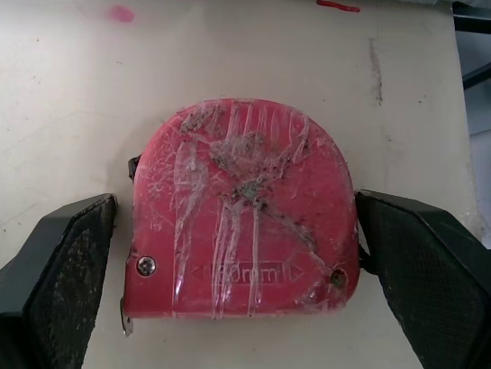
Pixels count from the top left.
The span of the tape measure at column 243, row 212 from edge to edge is 5 cm.
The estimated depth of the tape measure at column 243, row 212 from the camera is 8 cm.
